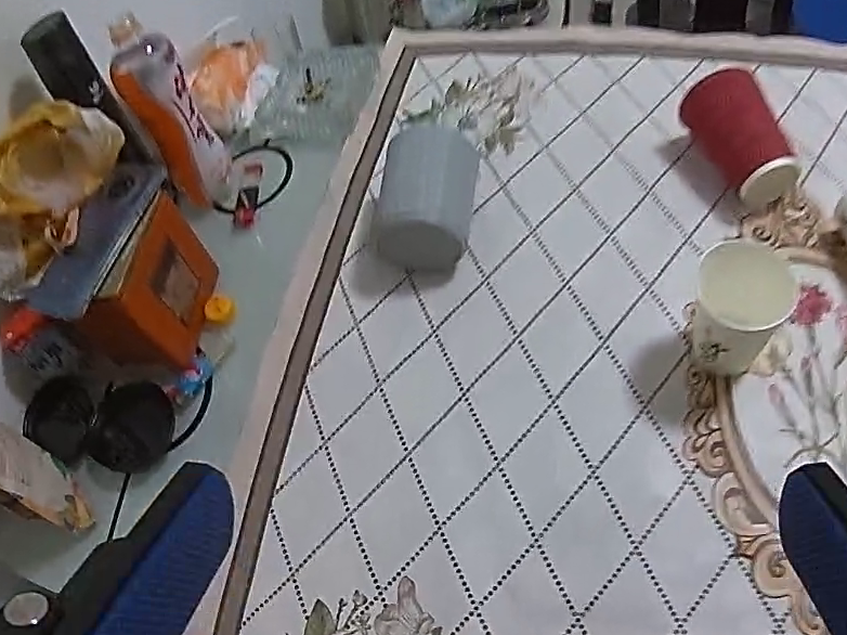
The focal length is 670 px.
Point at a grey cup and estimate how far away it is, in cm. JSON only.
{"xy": [421, 219], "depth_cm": 51.2}
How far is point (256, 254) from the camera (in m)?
0.610
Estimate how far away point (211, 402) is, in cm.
52.1
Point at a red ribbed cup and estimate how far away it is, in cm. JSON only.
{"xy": [728, 112], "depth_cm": 55.2}
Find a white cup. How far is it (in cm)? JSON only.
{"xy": [746, 287], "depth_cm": 42.5}
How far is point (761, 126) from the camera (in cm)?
54.0
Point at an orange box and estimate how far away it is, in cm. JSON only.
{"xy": [145, 316], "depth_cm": 47.9}
